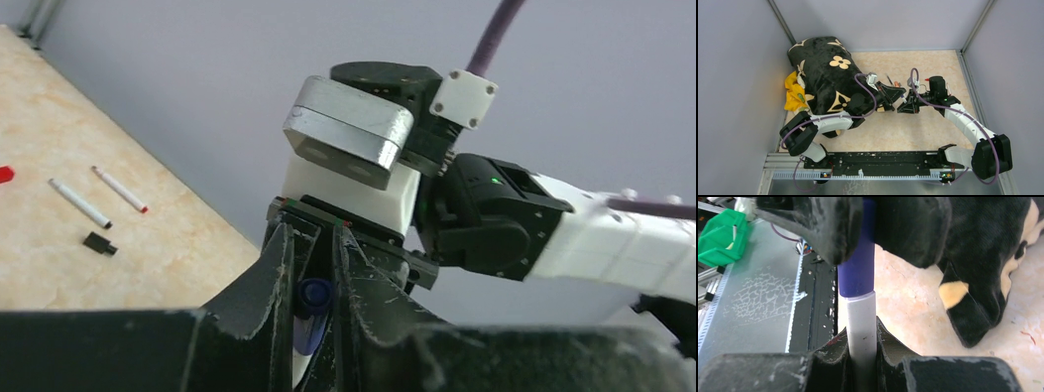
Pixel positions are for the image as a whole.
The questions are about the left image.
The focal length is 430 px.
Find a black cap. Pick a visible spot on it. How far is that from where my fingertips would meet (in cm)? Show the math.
Where the fingertips would meet: pixel (315, 237), depth ~ 14.9 cm
Black cap: pixel (99, 243), depth ~ 45.5 cm
Ahead = object depth - fingertip depth = 45.5 - 14.9 = 30.6 cm
Right of the fingertips ~ -23.0 cm
Down from the fingertips ~ 4.7 cm
Distance = sqrt(ahead**2 + right**2 + down**2) = sqrt(30.6**2 + (-23.0)**2 + 4.7**2) = 38.6 cm
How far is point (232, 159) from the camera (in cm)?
71.7
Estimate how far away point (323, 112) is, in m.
0.149
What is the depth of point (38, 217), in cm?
43.8
